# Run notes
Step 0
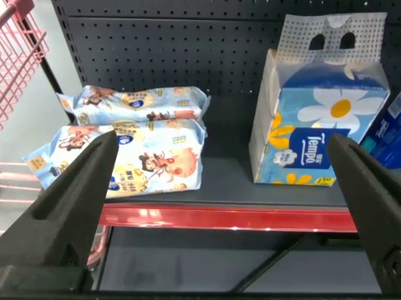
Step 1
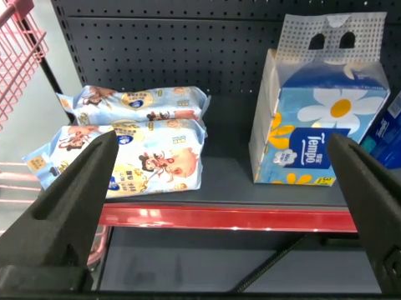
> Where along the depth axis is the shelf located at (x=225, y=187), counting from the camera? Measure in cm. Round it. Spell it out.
Forty-seven centimetres.
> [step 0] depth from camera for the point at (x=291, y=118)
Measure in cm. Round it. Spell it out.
Thirty-six centimetres.
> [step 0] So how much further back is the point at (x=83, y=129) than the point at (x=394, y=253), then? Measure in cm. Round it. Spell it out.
Thirty-three centimetres.
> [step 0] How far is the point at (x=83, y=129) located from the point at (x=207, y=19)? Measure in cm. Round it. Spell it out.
Thirty-one centimetres.
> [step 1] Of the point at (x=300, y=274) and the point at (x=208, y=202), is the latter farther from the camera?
No.
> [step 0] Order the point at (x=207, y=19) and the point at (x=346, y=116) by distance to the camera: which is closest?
The point at (x=346, y=116).
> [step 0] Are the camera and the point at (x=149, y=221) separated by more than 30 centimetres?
Yes.
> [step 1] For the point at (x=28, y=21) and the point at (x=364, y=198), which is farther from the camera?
The point at (x=28, y=21).
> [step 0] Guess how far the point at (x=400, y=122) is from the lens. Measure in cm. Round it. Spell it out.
Forty-three centimetres.
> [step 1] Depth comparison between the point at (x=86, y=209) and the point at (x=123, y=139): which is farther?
The point at (x=123, y=139).
